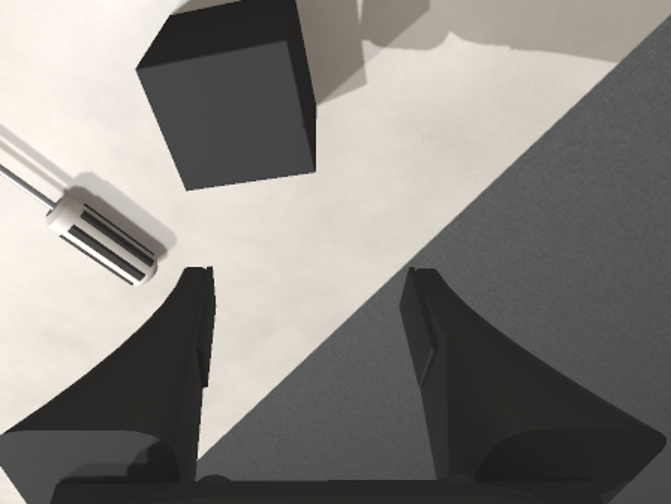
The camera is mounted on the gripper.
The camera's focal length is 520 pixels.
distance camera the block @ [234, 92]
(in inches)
5.8
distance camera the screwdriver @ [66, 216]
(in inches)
8.6
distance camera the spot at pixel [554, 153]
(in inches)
47.0
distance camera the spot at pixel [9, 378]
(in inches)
13.2
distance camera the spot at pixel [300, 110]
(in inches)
6.0
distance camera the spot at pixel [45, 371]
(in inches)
12.9
